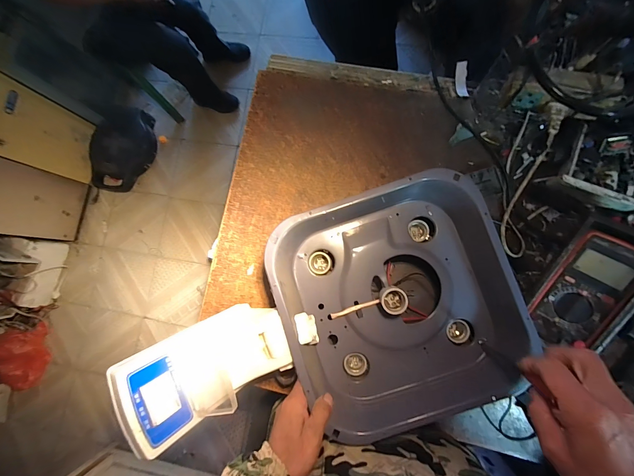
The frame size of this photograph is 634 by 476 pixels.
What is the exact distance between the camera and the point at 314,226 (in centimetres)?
47.1

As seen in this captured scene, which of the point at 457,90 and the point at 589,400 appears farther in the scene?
the point at 457,90

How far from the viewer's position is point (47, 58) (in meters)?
1.138

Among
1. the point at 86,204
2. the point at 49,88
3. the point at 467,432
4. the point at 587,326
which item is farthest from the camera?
the point at 86,204

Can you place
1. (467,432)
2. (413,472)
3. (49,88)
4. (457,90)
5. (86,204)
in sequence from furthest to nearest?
(86,204) → (49,88) → (457,90) → (467,432) → (413,472)

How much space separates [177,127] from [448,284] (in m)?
1.469

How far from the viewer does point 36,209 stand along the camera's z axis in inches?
45.61

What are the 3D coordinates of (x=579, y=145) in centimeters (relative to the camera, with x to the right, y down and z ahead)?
(43.3, -15.3, 48.1)

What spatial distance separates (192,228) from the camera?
52.74 inches

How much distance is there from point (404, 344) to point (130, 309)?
131.7cm

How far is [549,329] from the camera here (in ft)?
1.444

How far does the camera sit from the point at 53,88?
46.39 inches

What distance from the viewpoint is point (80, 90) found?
1.279m

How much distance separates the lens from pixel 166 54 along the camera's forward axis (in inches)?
46.30

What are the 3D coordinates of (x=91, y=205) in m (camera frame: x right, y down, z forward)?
(-1.066, -0.154, 1.377)

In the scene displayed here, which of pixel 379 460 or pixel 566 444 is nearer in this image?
pixel 566 444

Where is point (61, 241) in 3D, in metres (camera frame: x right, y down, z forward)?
(-1.123, 0.015, 1.281)

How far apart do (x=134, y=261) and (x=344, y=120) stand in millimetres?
1249

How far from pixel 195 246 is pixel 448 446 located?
3.975ft

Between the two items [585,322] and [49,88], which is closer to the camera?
[585,322]

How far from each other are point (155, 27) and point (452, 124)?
114.4cm

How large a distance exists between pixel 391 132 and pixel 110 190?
1400 mm

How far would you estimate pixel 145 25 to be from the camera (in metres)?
1.057
